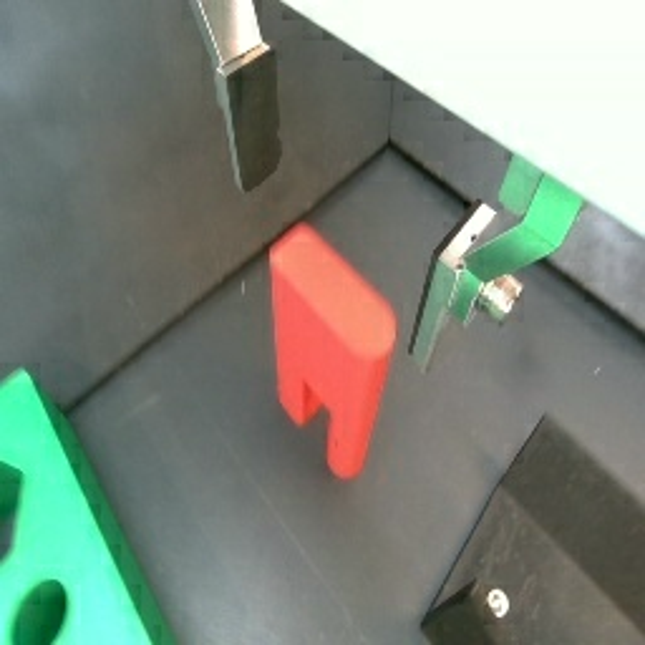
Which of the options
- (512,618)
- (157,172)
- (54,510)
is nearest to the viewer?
(54,510)

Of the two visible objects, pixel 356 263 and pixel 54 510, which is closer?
pixel 54 510

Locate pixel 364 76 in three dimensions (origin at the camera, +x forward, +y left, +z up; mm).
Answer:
(350, -44, 165)

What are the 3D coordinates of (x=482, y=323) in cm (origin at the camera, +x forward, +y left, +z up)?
(28.9, -12.4, -0.1)

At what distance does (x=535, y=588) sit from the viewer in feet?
0.669

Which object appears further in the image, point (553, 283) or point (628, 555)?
point (553, 283)

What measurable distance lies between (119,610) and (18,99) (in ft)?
0.701

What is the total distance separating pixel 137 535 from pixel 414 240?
253 mm

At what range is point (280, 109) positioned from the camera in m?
0.309

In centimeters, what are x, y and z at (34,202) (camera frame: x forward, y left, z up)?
(22.8, 16.4, 5.3)

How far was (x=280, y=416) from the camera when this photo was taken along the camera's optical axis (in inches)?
9.92

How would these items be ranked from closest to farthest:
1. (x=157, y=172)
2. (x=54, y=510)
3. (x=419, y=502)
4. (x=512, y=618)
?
(x=54, y=510) < (x=512, y=618) < (x=419, y=502) < (x=157, y=172)

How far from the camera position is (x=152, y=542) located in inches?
8.49

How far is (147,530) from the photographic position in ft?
0.717

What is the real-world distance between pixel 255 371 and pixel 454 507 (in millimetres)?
139

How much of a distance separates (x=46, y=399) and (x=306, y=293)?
15.6 centimetres

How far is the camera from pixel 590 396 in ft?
0.865

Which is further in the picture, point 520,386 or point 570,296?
point 570,296

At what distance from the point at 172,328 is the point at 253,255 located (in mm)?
72

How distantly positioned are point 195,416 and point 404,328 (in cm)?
15.1

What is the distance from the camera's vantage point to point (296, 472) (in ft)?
0.773

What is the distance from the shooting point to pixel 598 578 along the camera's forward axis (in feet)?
0.670

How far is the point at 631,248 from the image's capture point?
0.923ft
